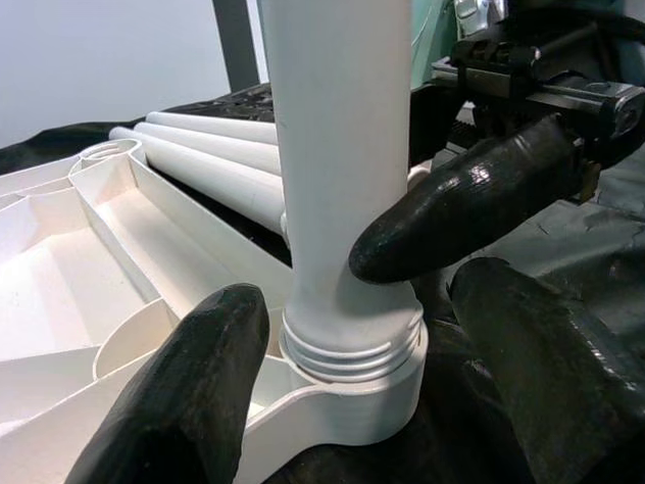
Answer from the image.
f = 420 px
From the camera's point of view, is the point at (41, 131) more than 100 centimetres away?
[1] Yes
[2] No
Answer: 2
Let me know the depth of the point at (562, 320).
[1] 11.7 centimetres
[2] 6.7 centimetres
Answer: 2
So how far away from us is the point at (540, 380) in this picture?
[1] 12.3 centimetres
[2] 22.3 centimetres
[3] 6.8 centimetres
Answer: 3
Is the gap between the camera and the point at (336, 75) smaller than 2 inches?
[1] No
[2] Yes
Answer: 1
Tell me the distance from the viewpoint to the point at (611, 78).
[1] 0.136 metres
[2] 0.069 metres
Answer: 1
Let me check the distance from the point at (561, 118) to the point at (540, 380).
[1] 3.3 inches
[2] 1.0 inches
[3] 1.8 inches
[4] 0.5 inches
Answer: 1
